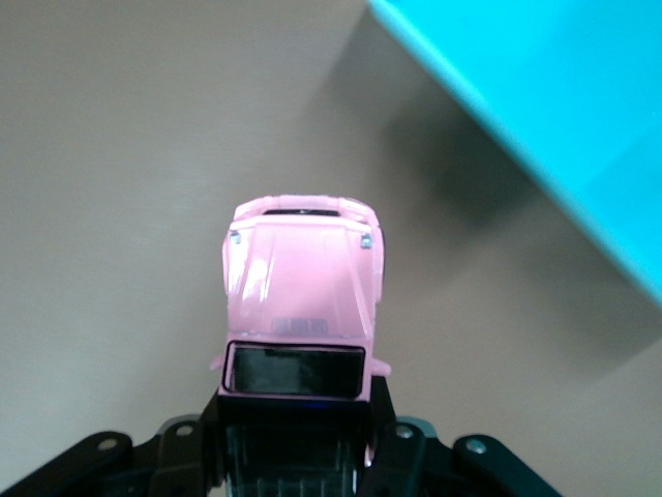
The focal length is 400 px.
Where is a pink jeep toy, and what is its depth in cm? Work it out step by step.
Pixel: (302, 254)
Edge pixels: (300, 397), (306, 195)
Apparent span = sqrt((306 - 300)^2 + (397 - 195)^2) = 202 px
Actual span ≈ 6.6 cm
Distance from the camera = focal length * actual span / apparent span = 400 * 6.6 / 202 = 13.1 cm
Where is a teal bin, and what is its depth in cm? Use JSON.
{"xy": [560, 77], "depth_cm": 24.0}
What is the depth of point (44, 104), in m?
0.266
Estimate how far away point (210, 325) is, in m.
0.325
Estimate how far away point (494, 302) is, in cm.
29.9
